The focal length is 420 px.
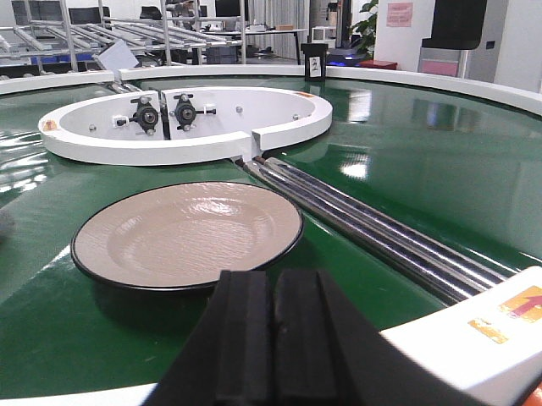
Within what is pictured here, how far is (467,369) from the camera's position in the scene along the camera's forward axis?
0.842 ft

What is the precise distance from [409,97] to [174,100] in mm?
669

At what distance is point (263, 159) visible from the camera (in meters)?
0.75

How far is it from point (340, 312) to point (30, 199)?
0.61m

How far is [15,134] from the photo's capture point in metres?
0.91

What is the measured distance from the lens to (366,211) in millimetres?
551

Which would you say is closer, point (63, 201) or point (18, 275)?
point (18, 275)

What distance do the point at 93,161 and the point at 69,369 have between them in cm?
46.9

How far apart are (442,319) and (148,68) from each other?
5.089 feet

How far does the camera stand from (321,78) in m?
1.52

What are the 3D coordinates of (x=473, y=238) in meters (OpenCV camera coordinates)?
(0.231, 0.056, 0.480)

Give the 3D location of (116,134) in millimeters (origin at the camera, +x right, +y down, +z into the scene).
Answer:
(-398, -145, 1076)

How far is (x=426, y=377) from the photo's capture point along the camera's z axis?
0.07 m

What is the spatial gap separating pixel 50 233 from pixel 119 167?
0.751 feet

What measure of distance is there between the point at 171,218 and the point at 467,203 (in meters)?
0.39

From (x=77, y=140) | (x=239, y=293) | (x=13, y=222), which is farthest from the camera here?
(x=77, y=140)

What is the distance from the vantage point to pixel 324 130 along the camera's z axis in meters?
0.88

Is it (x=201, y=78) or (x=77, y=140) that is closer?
(x=77, y=140)

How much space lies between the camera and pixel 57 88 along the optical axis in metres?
1.44

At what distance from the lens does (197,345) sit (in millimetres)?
81

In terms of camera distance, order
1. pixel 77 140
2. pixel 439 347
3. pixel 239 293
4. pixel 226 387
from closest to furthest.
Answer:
1. pixel 226 387
2. pixel 239 293
3. pixel 439 347
4. pixel 77 140

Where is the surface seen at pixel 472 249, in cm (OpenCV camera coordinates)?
(21.9, 6.5, 45.8)

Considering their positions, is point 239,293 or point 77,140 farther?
point 77,140
